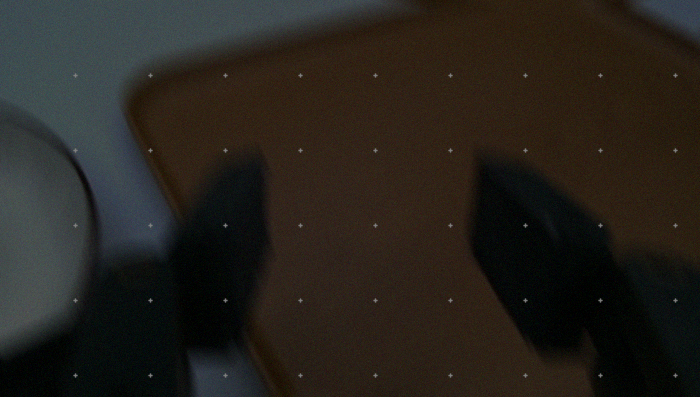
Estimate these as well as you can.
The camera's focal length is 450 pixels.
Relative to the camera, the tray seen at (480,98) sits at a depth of 26.8 centimetres.
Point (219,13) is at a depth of 30.2 centimetres.
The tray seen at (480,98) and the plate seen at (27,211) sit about 23.4 centimetres from each other.
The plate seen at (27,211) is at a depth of 17.1 centimetres.
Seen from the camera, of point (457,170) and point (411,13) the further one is point (411,13).
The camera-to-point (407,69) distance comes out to 27.9 centimetres.
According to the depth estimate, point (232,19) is 29.8 centimetres from the camera.
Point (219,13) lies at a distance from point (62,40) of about 9.8 centimetres.
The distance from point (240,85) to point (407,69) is 10.4 centimetres.
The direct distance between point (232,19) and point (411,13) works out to 12.5 centimetres.
